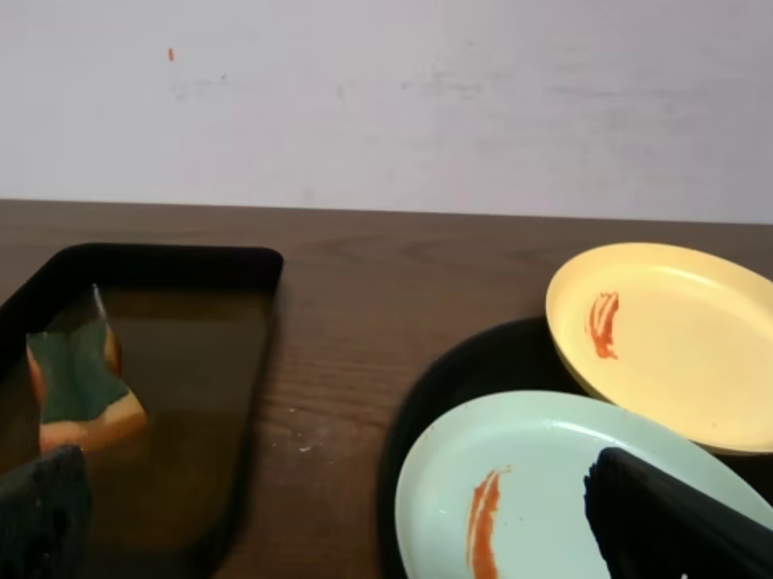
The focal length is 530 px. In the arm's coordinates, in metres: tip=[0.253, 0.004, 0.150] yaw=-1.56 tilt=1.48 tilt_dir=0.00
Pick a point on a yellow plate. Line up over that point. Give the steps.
Yellow plate: pixel (686, 340)
Where the gripper would land: below the image
Error right in the image ≈ 0.253 m
Error up in the image ≈ 0.232 m
Image right, in the arm's axes = (cos(yaw), sin(yaw)) = (cos(-1.56), sin(-1.56)) = (0.011, -1.000)
Image up, in the arm's axes = (-sin(yaw), cos(yaw)) = (1.000, 0.011)
Move = error right × image right + error up × image up = 0.253 × (0.011, -1.000) + 0.232 × (1.000, 0.011) = (0.235, -0.250) m
Goal = tip + move = (0.253, 0.004) + (0.235, -0.250) = (0.488, -0.246) m
Distance to move = √(0.235² + (-0.250)²) = 0.343 m
Lined up to begin with (within 0.02 m)? 0.343 ≥ 0.02, so no
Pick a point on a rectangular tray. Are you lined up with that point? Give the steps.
Rectangular tray: pixel (186, 295)
Where the gripper would land: below the image
Error right in the image ≈ -0.124 m
Error up in the image ≈ 0.309 m
Image right, in the arm's axes = (cos(yaw), sin(yaw)) = (cos(-1.56), sin(-1.56)) = (0.011, -1.000)
Image up, in the arm's axes = (-sin(yaw), cos(yaw)) = (1.000, 0.011)
Move = error right × image right + error up × image up = -0.124 × (0.011, -1.000) + 0.309 × (1.000, 0.011) = (0.308, 0.127) m
Goal = tip + move = (0.253, 0.004) + (0.308, 0.127) = (0.561, 0.131) m
Distance to move = √(0.308² + 0.127²) = 0.333 m
Lined up (within 0.02 m)? 0.333 ≥ 0.02, so no
